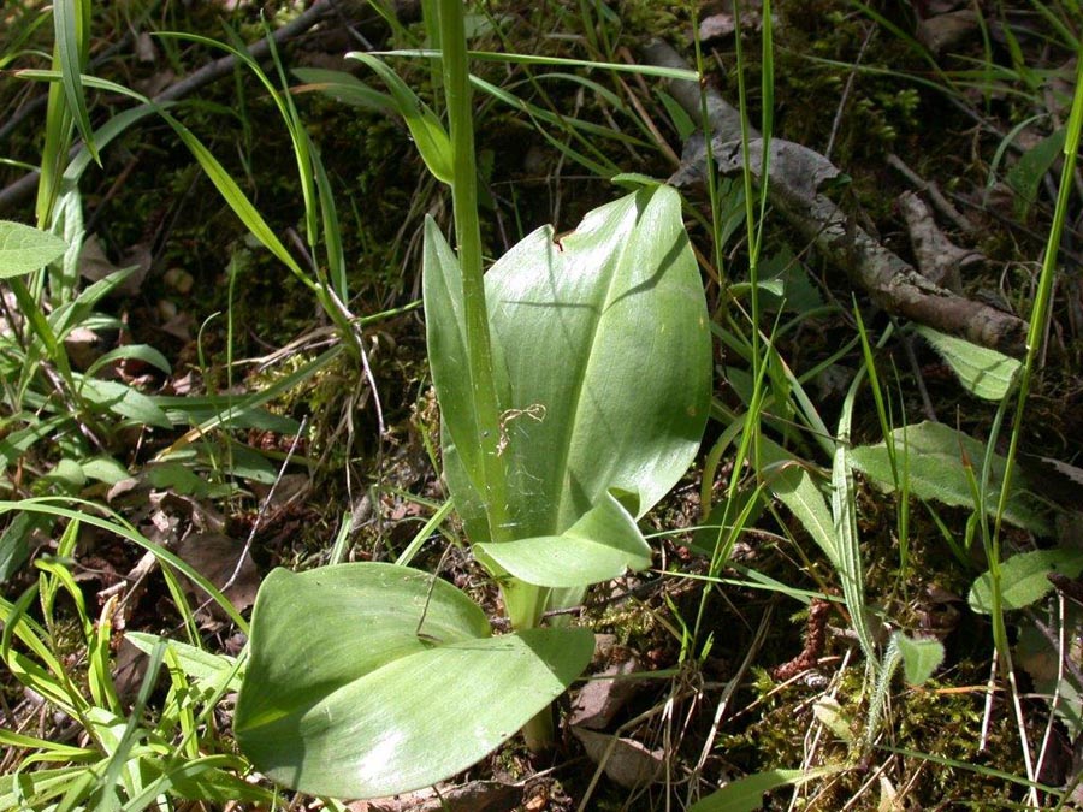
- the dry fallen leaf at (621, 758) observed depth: 0.46 metres
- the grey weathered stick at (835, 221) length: 0.17 metres
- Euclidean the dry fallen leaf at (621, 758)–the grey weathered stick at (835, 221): 0.20 metres
